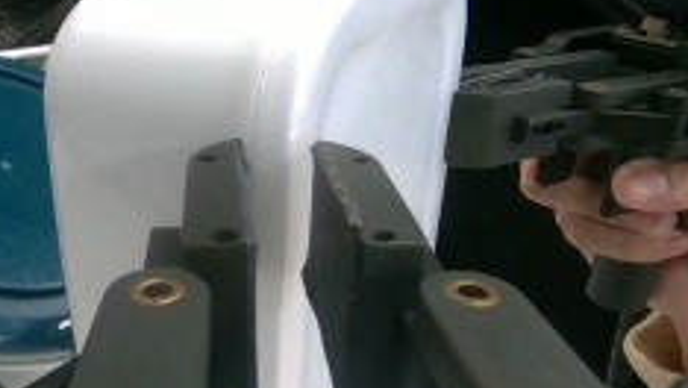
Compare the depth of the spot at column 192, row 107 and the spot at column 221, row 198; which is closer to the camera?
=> The spot at column 221, row 198
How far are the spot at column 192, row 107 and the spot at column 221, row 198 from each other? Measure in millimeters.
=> 43 millimeters
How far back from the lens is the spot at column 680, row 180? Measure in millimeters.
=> 236 millimeters
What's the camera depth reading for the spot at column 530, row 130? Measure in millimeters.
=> 206 millimeters
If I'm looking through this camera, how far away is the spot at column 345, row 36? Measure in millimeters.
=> 139 millimeters
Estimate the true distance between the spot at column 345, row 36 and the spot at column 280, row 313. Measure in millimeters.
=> 60 millimeters
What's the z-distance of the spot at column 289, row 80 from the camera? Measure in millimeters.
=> 122 millimeters
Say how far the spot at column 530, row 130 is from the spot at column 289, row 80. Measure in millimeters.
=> 107 millimeters
